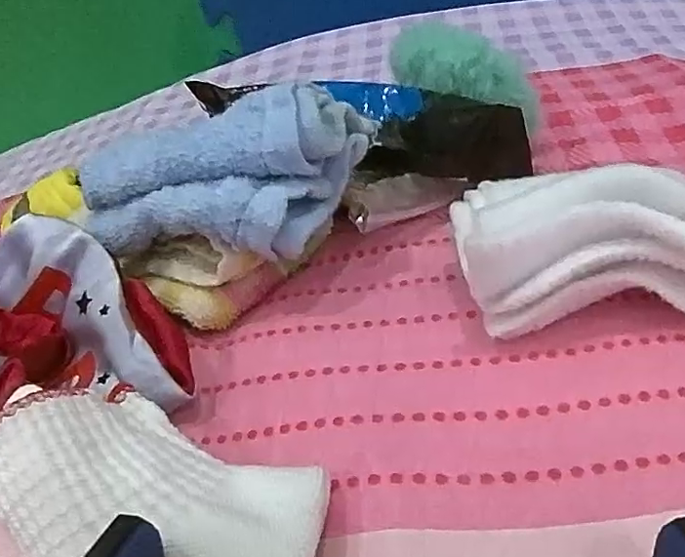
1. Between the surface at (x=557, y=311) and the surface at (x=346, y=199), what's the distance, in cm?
8.4cm or so.
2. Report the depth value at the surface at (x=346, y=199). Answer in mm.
That's 203mm.
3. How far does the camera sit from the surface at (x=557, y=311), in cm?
I'd say 15.0cm.
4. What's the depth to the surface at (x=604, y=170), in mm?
Around 143mm.
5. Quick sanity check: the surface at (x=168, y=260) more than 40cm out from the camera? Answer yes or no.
No.
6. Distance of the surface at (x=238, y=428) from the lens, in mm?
It's roughly 165mm from the lens.
